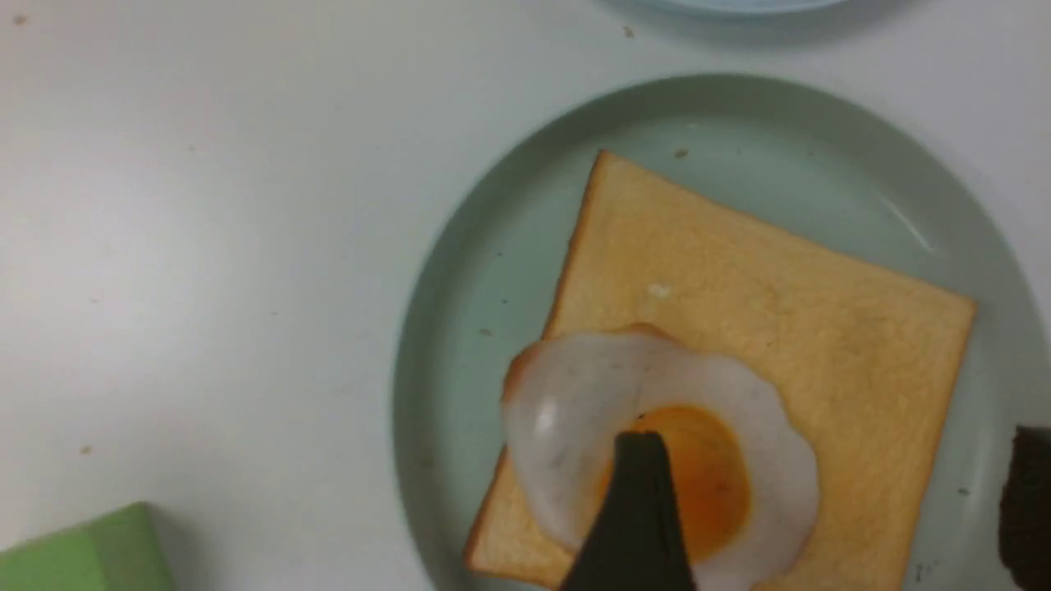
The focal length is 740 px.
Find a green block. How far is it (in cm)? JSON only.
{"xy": [83, 554], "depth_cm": 16.2}
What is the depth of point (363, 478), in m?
0.204
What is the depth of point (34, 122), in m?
0.196
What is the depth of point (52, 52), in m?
0.197
